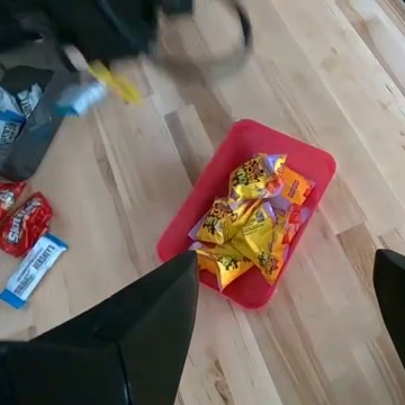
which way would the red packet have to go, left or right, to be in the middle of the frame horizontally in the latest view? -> Right.
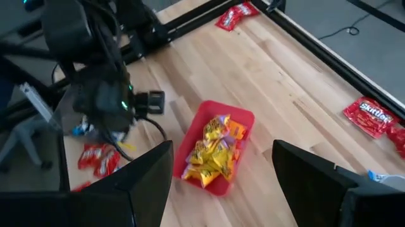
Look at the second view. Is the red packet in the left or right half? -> Right.
